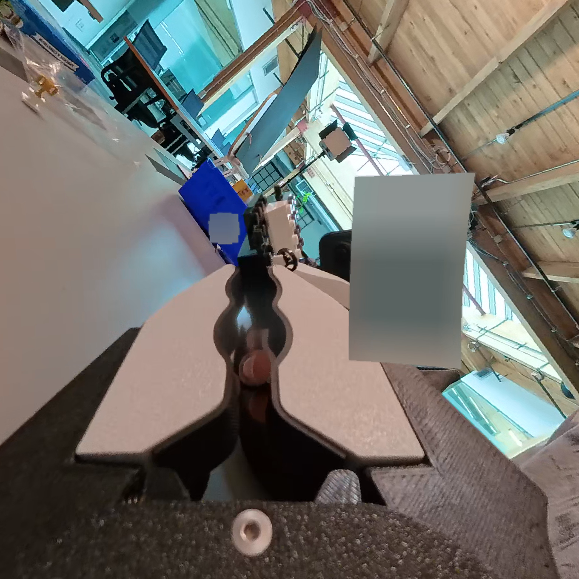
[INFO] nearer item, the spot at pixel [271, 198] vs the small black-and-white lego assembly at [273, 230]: The small black-and-white lego assembly at [273, 230]
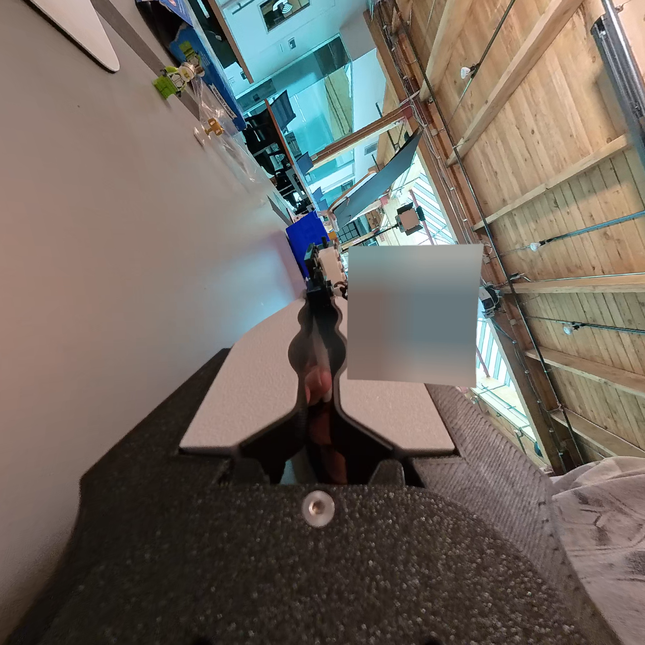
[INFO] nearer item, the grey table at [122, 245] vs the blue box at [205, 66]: The grey table
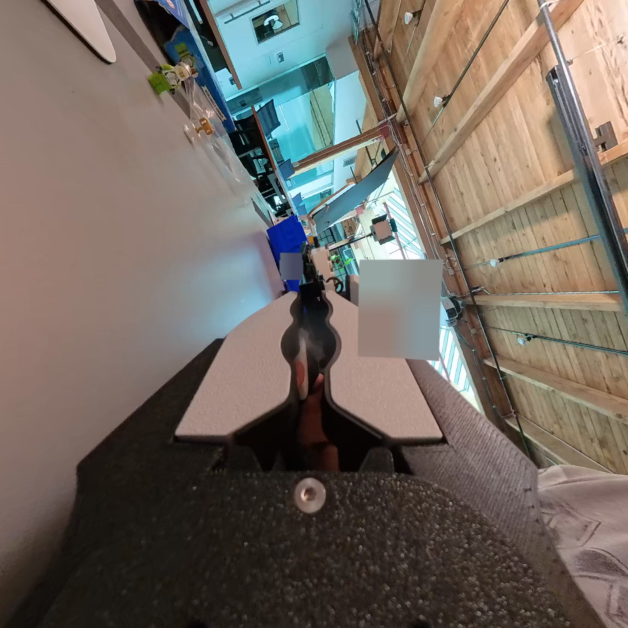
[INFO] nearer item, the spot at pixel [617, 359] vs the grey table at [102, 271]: The grey table at [102, 271]
